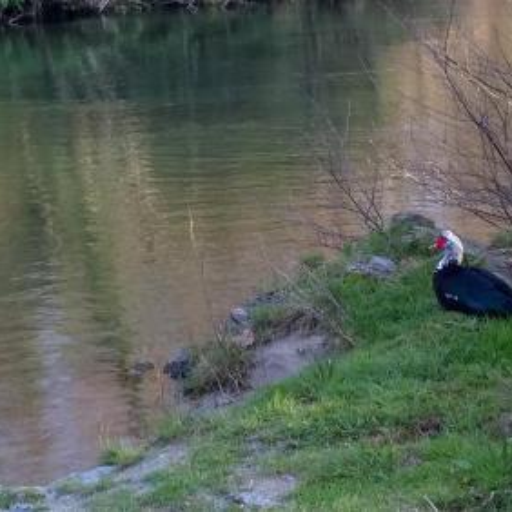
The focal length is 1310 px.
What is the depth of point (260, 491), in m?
6.570
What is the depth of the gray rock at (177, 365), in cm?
1090.6
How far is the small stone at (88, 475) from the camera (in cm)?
775.8
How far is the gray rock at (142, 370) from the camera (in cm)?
1123.8
